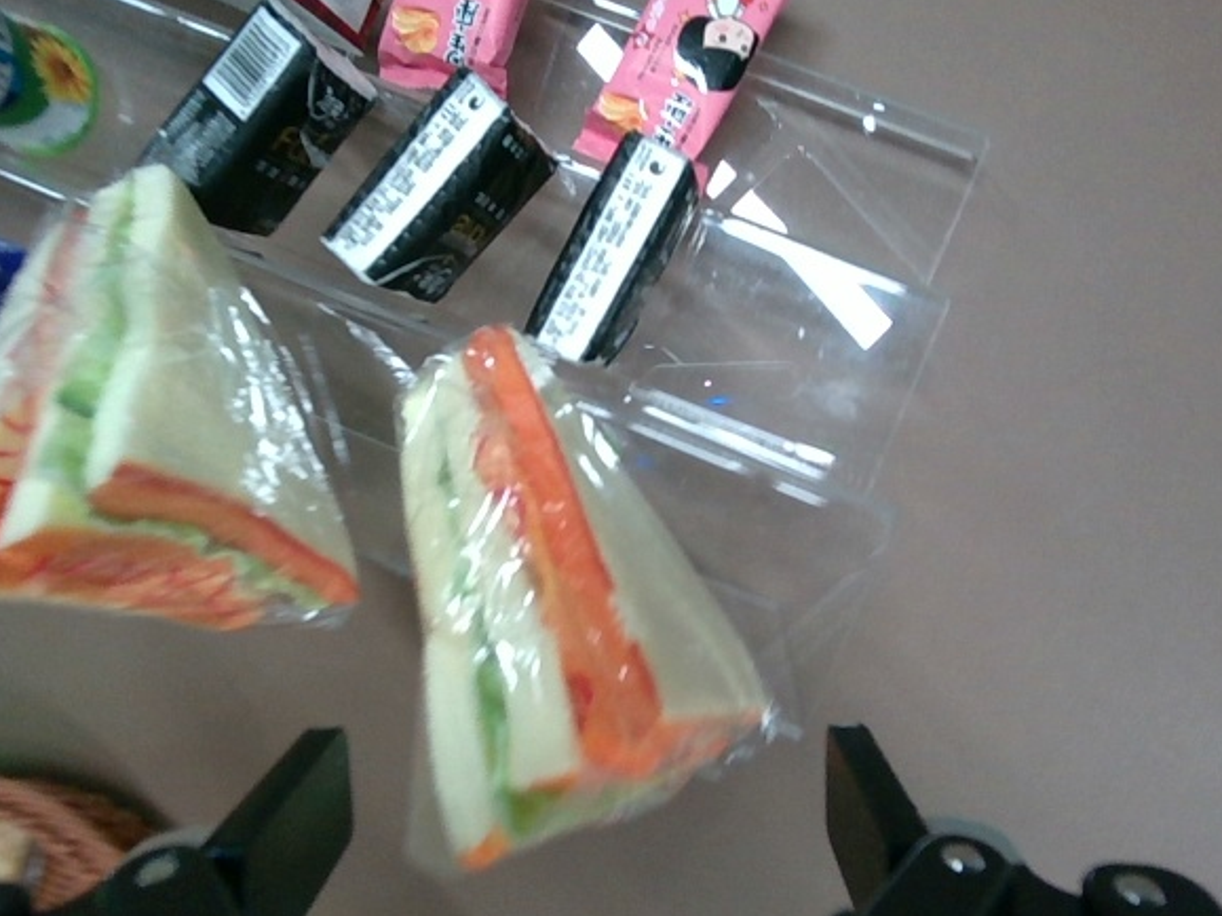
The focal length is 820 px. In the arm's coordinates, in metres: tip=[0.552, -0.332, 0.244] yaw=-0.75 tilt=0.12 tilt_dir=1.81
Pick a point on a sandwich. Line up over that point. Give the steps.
Sandwich: pixel (564, 615)
Spot straight below the gripper: (599, 724)
Offset right in the picture: about -0.009 m
Offset up in the picture: about 0.017 m
Picture right, in the arm's axes = (cos(yaw), sin(yaw)) = (cos(-0.75), sin(-0.75)) = (0.732, -0.682)
Picture up, in the arm's axes = (-sin(yaw), cos(yaw)) = (0.682, 0.732)
Move = offset right * picture right + offset up * picture up = -0.009 * (0.732, -0.682) + 0.017 * (0.682, 0.732) = (0.005, 0.019) m
Target = tip + move = (0.552, -0.332) + (0.005, 0.019) = (0.557, -0.313) m
Distance to move = sqrt(0.005^2 + 0.019^2) = 0.01965 m
Lined up to begin with (within 0.02 m)? 0.01965 < 0.02, so yes
